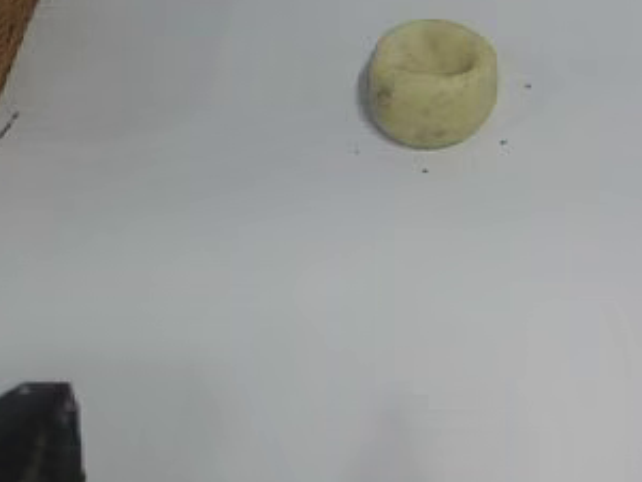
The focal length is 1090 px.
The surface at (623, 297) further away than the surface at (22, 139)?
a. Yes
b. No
b.
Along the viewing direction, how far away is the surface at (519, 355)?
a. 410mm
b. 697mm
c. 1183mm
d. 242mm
a.
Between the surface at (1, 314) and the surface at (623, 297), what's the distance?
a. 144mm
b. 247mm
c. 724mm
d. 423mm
b.
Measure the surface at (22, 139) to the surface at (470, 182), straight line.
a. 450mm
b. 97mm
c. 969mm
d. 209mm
d.
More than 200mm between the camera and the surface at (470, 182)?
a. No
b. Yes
b.
